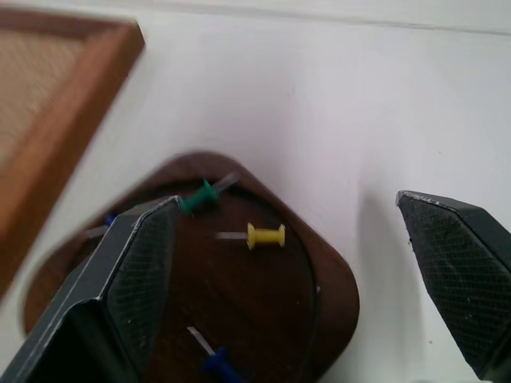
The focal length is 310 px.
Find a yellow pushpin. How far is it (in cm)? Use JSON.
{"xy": [256, 235], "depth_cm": 11.3}
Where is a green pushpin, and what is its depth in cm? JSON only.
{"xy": [208, 193], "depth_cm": 12.4}
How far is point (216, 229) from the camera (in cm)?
11.8
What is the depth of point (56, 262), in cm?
11.4
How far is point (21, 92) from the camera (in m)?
0.16
